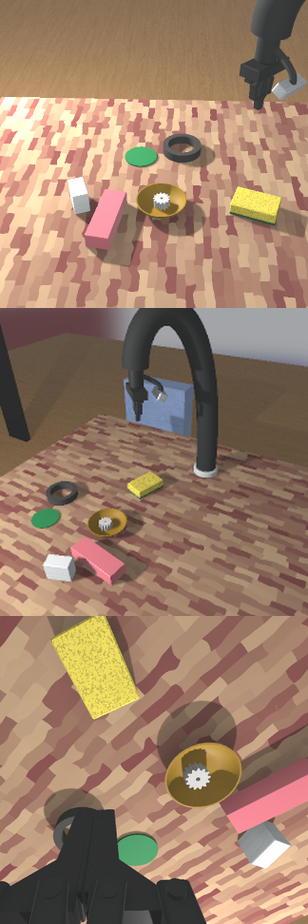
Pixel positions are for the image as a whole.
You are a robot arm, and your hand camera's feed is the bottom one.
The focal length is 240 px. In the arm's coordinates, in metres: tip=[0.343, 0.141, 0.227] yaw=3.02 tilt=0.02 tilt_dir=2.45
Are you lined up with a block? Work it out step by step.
Block: at (275, 794)
Where the gripper would land: (112, 687)
Gap right in the picture: about 0.254 m
Gap up in the picture: about -0.169 m
Picture right, in the arm's axes = (cos(yaw), sin(yaw)) = (cos(3.02), sin(3.02)) = (-0.993, 0.121)
Picture up, in the arm's axes = (-sin(yaw), cos(yaw)) = (-0.121, -0.993)
Move = gap right * picture right + gap up * picture up = 0.254 * (-0.993, 0.121) + (-0.169) * (-0.121, -0.993) = (-0.232, 0.199) m
Target = tip + move = (0.343, 0.141) + (-0.232, 0.199) = (0.111, 0.340) m
Distance to move = sqrt((-0.232)^2 + 0.199^2) = 0.306 m
Lined up (within 0.02 m)? 0.306 >= 0.02, so no
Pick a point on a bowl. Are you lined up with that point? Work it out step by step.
Bowl: at (218, 768)
Where the gripper would land: (112, 687)
Gap right in the picture: about 0.169 m
Gap up in the picture: about -0.137 m
Picture right, in the arm's axes = (cos(yaw), sin(yaw)) = (cos(3.02), sin(3.02)) = (-0.993, 0.121)
Picture up, in the arm's axes = (-sin(yaw), cos(yaw)) = (-0.121, -0.993)
Move = gap right * picture right + gap up * picture up = 0.169 * (-0.993, 0.121) + (-0.137) * (-0.121, -0.993) = (-0.151, 0.156) m
Target = tip + move = (0.343, 0.141) + (-0.151, 0.156) = (0.192, 0.297) m
Distance to move = sqrt((-0.151)^2 + 0.156^2) = 0.217 m
Lined up (within 0.02 m)? 0.217 >= 0.02, so no
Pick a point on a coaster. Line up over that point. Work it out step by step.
Coaster: at (137, 849)
Where the gripper would land: (112, 687)
Gap right in the picture: about 0.039 m
Gap up in the picture: about -0.320 m
Picture right, in the arm's axes = (cos(yaw), sin(yaw)) = (cos(3.02), sin(3.02)) = (-0.993, 0.121)
Picture up, in the arm's axes = (-sin(yaw), cos(yaw)) = (-0.121, -0.993)
Move = gap right * picture right + gap up * picture up = 0.039 * (-0.993, 0.121) + (-0.320) * (-0.121, -0.993) = (0.000, 0.322) m
Target = tip + move = (0.343, 0.141) + (0.000, 0.322) = (0.343, 0.463) m
Distance to move = sqrt(0.000^2 + 0.322^2) = 0.322 m
Lined up to begin with (within 0.02 m)? 0.322 >= 0.02, so no
